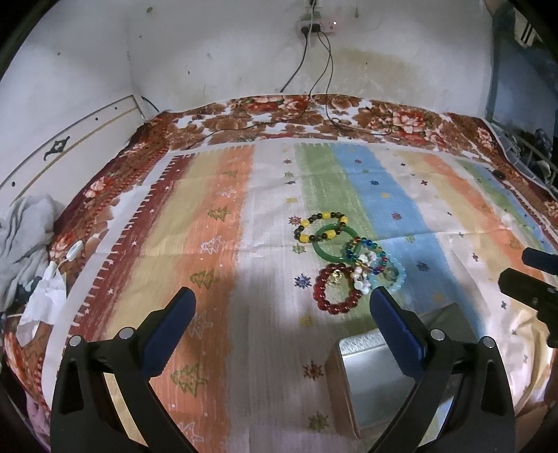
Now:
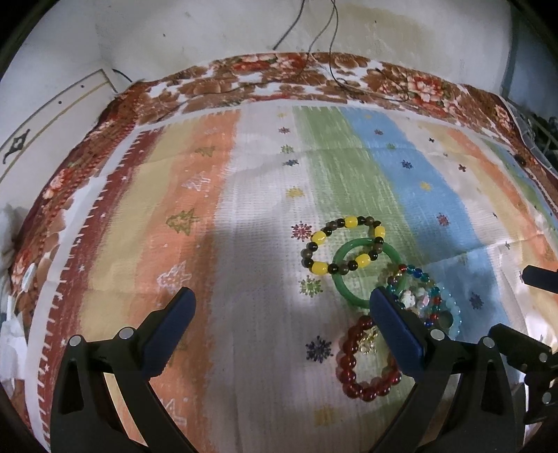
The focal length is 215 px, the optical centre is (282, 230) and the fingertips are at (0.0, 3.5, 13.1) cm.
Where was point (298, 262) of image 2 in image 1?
[291, 236]
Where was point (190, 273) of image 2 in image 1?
[224, 240]
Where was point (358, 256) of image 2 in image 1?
[328, 231]
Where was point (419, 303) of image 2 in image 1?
[369, 259]
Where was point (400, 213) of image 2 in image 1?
[363, 212]
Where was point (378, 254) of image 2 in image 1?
[341, 231]
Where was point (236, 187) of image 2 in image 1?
[254, 196]
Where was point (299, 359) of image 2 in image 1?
[290, 286]
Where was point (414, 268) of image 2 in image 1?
[366, 240]
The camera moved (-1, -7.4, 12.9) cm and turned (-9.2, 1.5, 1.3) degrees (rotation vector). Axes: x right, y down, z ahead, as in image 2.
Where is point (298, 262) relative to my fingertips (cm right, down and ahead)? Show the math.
Match in image 1: (291, 236)
Lens distortion: small
With the camera's turn undone = (291, 236) rotated by (9.2, -1.5, -1.3) degrees = (285, 201)
Shift in y = 201 - 262 = -61 px
Pixels from centre = 201 - 230 = -29 px
Depth = (focal length · move down - pixels from centre · move ahead) / shift = (215 · (-7.4) - (-29) · 12.9) / (-61) = (-1591 - (-374.1)) / (-61) = -1216.9 / (-61) = 19.9 cm
Right of the camera = (x - centre x) · depth / focal length = (298 - 282) · 19.9 / 215 = 1.5 cm
Down from the camera = (y - centre y) · depth / focal length = (262 - 230) · 19.9 / 215 = 3.0 cm
From the fingertips = (right, down, depth) - fingertips = (1.5, 3.0, 19.9) - (0.0, 3.5, 13.1) = (1.5, -0.5, 6.8) cm
Between the fingers? no
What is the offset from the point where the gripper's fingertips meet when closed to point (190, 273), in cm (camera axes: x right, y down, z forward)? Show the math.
Match in image 1: (224, 240)
Lens distortion: small
With the camera's turn undone = (224, 240) rotated by (9.2, -1.5, -1.3) degrees = (217, 207)
Shift in y = 207 - 273 = -66 px
Pixels from centre = 207 - 230 = -23 px
Depth = (focal length · move down - pixels from centre · move ahead) / shift = (215 · (-7.4) - (-23) · 12.9) / (-66) = (-1591 - (-296.7)) / (-66) = -1294.3 / (-66) = 19.6 cm
Right of the camera ≈ -9.1 cm
Down from the camera ≈ 4.2 cm
From the fingertips = (right, down, depth) - fingertips = (-9.1, 4.2, 19.6) - (0.0, 3.5, 13.1) = (-9.1, 0.7, 6.5) cm
Between the fingers? no
